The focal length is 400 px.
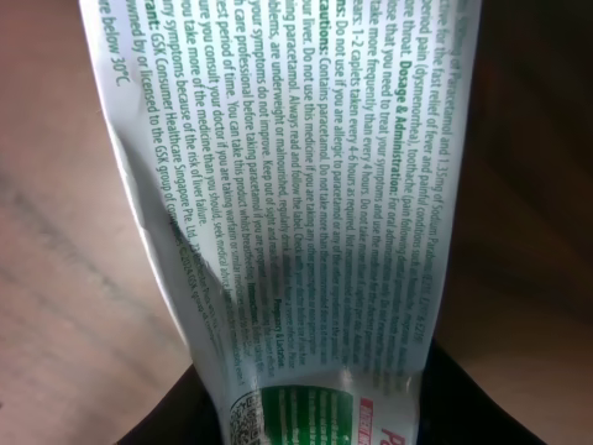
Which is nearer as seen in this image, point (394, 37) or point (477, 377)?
point (394, 37)

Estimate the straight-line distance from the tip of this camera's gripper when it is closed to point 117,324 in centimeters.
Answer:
5.0

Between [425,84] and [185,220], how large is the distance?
55 millimetres

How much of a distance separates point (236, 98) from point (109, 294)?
0.06m

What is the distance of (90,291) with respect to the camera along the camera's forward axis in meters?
0.10

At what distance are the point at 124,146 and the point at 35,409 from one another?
9.1 centimetres

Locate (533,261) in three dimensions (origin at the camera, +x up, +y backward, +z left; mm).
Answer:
(-9, -86, -52)

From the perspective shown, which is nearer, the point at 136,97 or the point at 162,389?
the point at 136,97

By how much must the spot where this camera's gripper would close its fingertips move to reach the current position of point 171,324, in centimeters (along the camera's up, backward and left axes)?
(0.9, -0.7, 3.5)

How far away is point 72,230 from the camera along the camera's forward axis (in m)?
0.09

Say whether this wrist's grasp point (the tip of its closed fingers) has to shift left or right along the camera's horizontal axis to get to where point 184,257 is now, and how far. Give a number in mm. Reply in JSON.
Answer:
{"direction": "left", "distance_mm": 27}

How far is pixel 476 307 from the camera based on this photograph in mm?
92

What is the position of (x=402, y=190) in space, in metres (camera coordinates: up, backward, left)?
(0.006, -0.081, -0.022)

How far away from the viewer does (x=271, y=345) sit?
0.09 m

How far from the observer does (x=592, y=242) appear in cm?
8.3

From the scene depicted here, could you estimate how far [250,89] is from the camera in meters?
0.08

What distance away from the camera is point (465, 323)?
3.70 inches

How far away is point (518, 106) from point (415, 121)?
0.065 ft

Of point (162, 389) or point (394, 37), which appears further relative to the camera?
point (162, 389)

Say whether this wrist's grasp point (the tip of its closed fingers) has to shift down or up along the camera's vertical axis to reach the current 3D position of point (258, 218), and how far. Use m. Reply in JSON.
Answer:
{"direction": "up", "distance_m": 0.035}

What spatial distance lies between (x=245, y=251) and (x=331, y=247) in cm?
1.9

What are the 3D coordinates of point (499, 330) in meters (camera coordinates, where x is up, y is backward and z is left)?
(-0.026, -0.094, -0.049)

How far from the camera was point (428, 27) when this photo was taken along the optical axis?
0.07 m

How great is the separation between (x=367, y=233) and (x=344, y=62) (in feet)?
0.11

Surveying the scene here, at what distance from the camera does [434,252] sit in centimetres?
8.6
